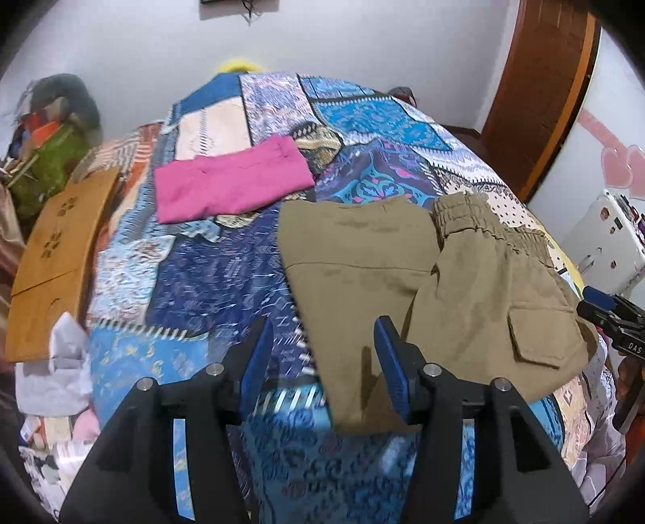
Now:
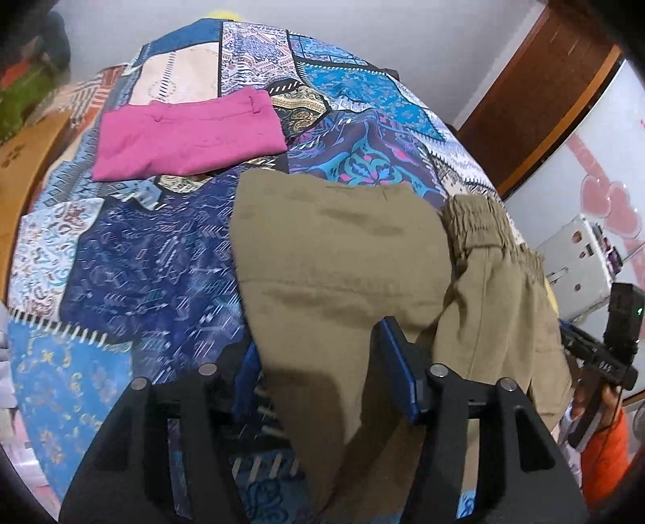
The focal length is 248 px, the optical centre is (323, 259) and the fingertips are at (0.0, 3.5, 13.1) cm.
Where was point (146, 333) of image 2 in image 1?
[219, 326]
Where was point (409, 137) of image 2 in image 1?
[412, 156]
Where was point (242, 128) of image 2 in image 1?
[276, 171]
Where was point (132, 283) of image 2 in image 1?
[206, 293]
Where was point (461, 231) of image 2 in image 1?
[442, 222]
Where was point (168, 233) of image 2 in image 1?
[232, 256]
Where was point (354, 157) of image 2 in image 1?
[363, 182]
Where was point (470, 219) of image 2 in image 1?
[449, 212]
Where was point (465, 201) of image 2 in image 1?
[446, 200]
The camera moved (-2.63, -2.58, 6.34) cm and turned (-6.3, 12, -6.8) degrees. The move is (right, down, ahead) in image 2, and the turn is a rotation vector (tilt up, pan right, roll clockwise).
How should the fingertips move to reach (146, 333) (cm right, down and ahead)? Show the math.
Same point in image 1: (219, 326)
Lens distortion: too large to triangulate
Depth by eye ≈ 13.7 cm
Right of the camera ≈ -12.5 cm
Down from the camera ≈ 5.3 cm
Offset = (right, down, depth) - fingertips = (-12.5, 5.3, 13.7) - (0.0, 3.5, 13.1) = (-12.5, 1.8, 0.6) cm
Between the fingers? no
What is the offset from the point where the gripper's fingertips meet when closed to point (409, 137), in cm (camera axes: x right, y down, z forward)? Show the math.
Same point in image 1: (412, 156)
Lens distortion: significant, but it mostly cancels in the depth
Without the rotation = (412, 156) rotated by (6.3, -12, 6.8) degrees = (373, 138)
Parallax in x = 373 - 409 = -36 px
Pixels from centre = 373 - 323 = 50 px
Depth = (focal length * move right - pixels from centre * move ahead) / parallax = (248 * (-2.63) - 50 * 6.34) / (-36) = (-652.24 - 317) / (-36) = -969.24 / (-36) = 26.9 cm
Right of the camera ≈ 10.7 cm
Down from the camera ≈ -15.3 cm
Offset = (right, down, depth) - fingertips = (10.7, -15.3, 26.9) - (0.0, 3.5, 13.1) = (10.7, -18.8, 13.8) cm
Between the fingers? no
